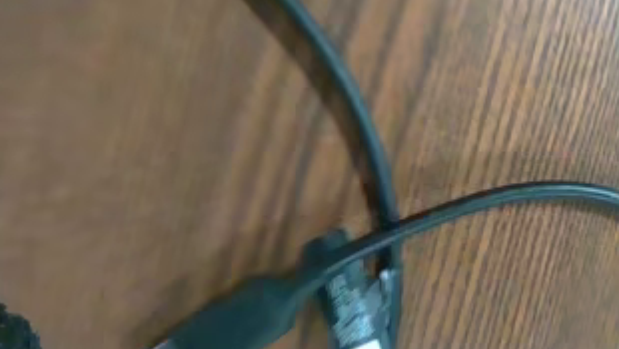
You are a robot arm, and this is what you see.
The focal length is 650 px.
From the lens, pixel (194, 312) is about 15.4 centimetres away.
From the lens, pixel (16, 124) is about 15.4 centimetres away.
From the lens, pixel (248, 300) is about 14.5 centimetres away.
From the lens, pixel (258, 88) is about 14.7 centimetres away.
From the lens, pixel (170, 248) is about 15.3 centimetres away.
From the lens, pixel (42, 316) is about 15.8 centimetres away.
